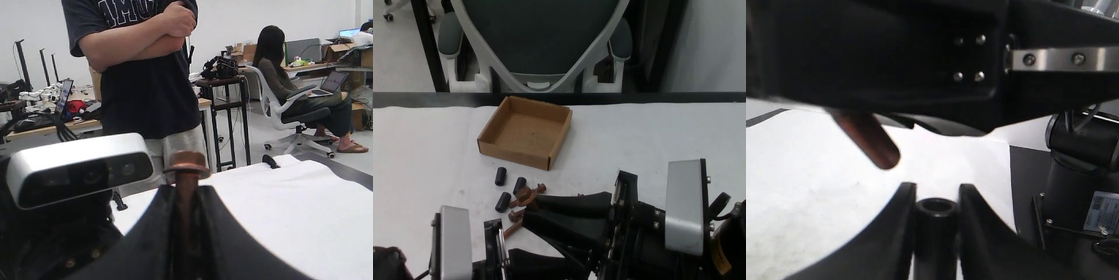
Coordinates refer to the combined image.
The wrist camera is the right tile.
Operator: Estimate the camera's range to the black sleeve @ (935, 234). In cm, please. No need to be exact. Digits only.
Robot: 10
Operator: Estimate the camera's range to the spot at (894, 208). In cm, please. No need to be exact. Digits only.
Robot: 9
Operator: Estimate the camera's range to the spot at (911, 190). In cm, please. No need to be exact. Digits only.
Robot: 11
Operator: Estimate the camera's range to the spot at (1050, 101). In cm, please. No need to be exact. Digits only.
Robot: 11
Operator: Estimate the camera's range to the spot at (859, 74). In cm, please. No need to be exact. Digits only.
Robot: 6
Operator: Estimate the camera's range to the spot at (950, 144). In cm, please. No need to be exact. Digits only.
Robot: 68
